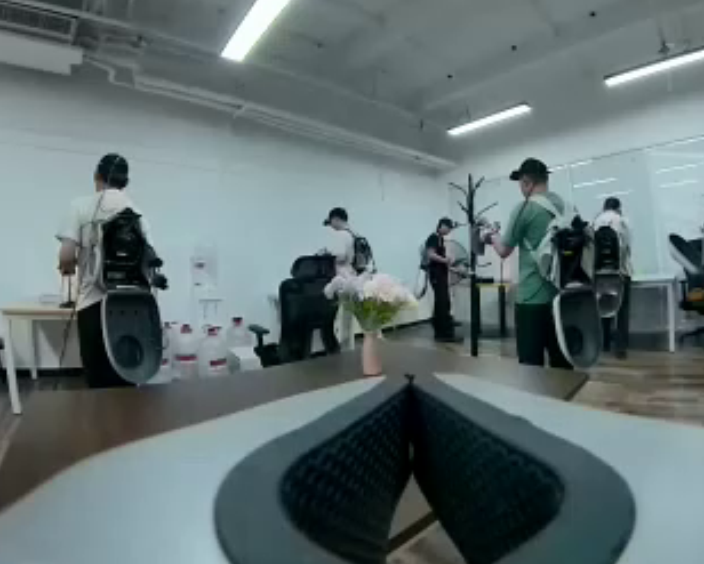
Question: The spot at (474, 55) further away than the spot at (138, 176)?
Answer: yes

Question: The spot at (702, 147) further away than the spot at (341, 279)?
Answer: yes

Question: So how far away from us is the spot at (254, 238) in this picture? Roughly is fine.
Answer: around 379 centimetres

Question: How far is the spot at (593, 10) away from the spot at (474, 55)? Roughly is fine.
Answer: around 158 centimetres

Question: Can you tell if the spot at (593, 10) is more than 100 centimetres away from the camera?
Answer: yes

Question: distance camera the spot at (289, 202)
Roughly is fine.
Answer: around 404 centimetres

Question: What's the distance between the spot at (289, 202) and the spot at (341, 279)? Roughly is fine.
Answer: around 328 centimetres

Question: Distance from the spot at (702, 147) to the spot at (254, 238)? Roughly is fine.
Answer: around 547 centimetres

